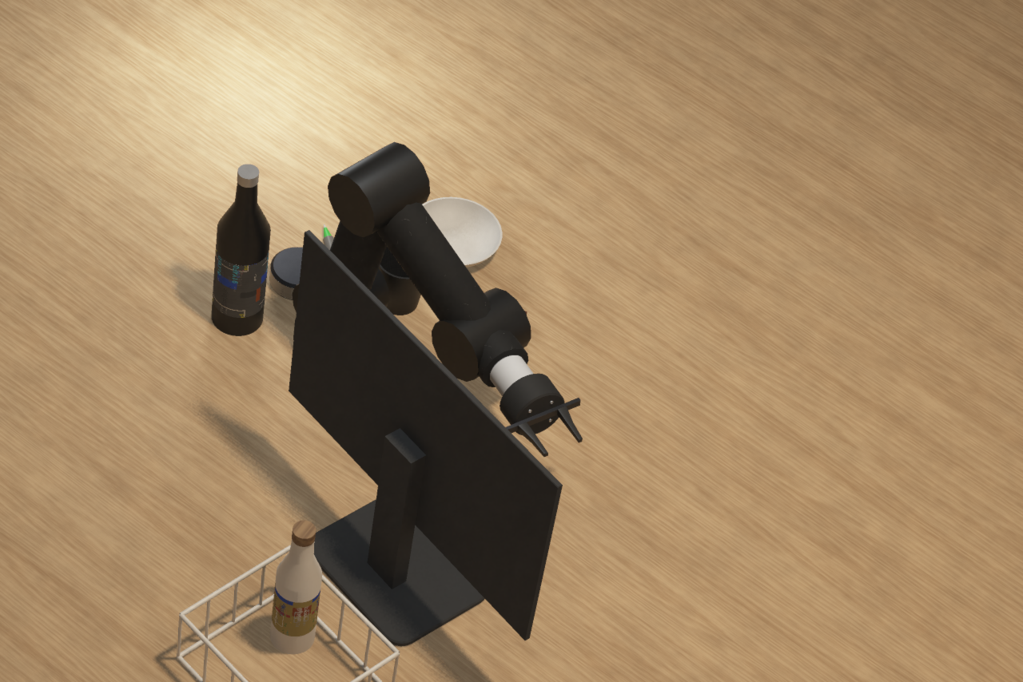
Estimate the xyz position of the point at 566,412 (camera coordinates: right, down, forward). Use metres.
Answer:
(0.075, 0.098, 3.897)

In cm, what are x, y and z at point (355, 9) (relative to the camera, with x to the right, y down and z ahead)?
(-25.6, -54.4, 467.1)

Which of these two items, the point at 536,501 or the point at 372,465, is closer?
the point at 536,501

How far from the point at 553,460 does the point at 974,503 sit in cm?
61.4

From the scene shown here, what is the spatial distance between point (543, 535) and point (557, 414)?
39.5 centimetres

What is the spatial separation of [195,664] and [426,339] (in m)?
0.679

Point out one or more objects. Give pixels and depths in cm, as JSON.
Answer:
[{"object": "bowl", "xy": [466, 227], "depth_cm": 435.9}, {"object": "monitor", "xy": [424, 463], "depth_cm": 370.1}]

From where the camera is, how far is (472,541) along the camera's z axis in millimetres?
3691

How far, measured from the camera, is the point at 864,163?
457.4 cm

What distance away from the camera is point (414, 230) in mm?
3889

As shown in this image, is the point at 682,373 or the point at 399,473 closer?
the point at 399,473

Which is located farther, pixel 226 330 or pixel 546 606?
pixel 226 330

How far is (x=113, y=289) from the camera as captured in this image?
13.756ft

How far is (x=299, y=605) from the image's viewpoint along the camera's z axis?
12.190 feet

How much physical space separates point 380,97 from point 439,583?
974mm

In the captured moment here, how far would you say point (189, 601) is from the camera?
3832mm

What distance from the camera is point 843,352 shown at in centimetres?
428.9

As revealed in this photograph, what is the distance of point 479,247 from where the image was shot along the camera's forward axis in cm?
433.5
